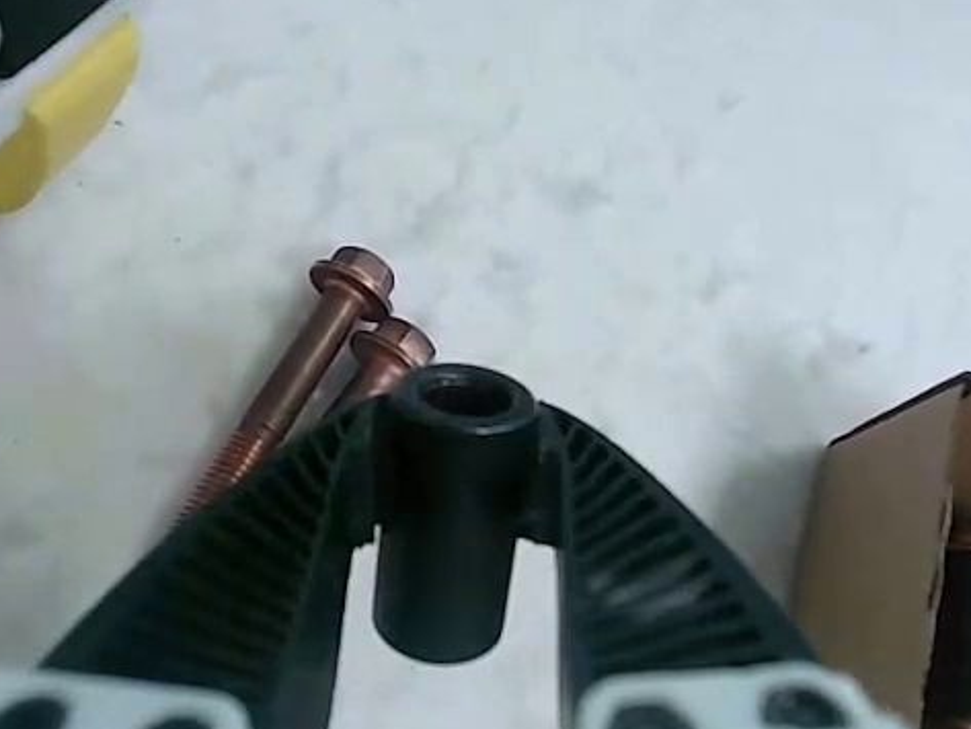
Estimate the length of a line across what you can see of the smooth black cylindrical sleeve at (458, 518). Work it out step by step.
Physical size ≈ 4.3 cm
Edge pixels: (449, 662), (468, 365)
Size in pixels = √((468 - 449)² + (662 - 365)²) = 298 px
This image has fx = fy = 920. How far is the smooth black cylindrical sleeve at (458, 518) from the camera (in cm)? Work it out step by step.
Depth = focal length × physical size / size in pixels = 920 × 4.3 / 298 = 13.3 cm
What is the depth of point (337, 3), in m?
0.26
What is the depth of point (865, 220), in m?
0.28
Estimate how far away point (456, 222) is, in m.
0.24
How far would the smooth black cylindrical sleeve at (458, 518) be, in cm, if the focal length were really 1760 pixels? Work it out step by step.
Depth = focal length × physical size / size in pixels = 1760 × 4.3 / 298 = 25.4 cm
